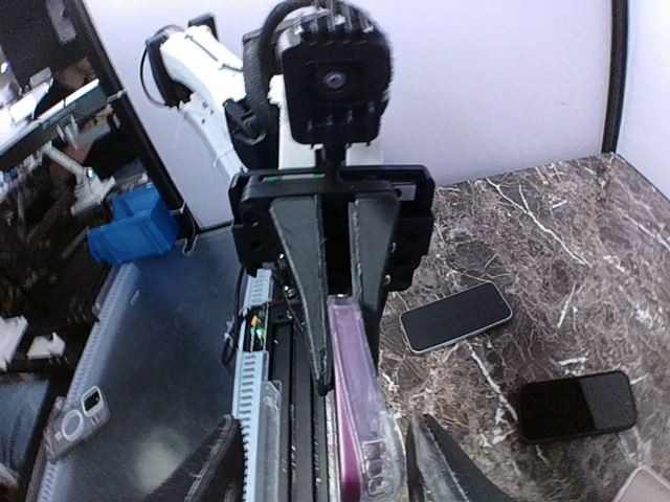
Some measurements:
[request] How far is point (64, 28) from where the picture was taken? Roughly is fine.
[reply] Approx. 52 centimeters.
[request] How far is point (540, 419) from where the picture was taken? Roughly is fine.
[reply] Approx. 32 centimeters.
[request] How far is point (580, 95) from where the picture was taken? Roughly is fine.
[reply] Approx. 60 centimeters.
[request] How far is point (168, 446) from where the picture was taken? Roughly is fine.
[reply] Approx. 42 centimeters.
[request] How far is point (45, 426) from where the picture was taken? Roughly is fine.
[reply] Approx. 47 centimeters.
